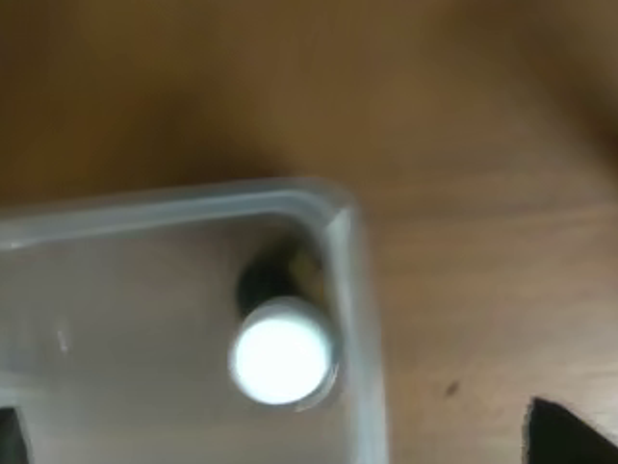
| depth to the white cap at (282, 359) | 8 in |
